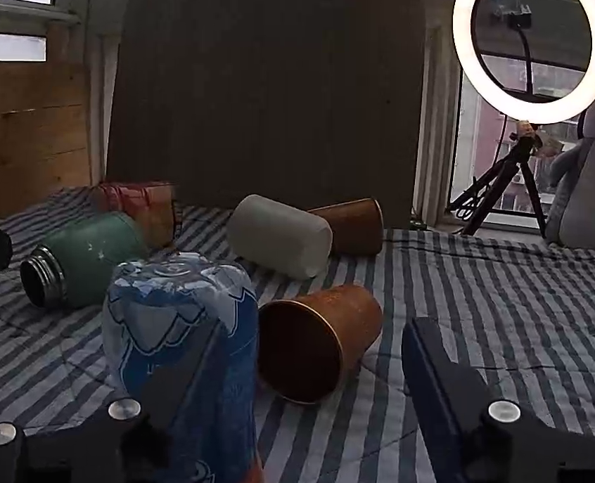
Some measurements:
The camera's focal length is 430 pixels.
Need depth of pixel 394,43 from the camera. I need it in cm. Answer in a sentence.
Pixel 394,43 has a depth from the camera of 59.8 cm.
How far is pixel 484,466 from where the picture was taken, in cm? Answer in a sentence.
The distance between the lens and pixel 484,466 is 6.5 cm.
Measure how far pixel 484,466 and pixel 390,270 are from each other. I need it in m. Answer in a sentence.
The actual distance between pixel 484,466 and pixel 390,270 is close to 0.440 m.
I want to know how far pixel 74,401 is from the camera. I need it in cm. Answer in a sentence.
The distance between the lens and pixel 74,401 is 24.9 cm.
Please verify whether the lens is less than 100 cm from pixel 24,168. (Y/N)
Y
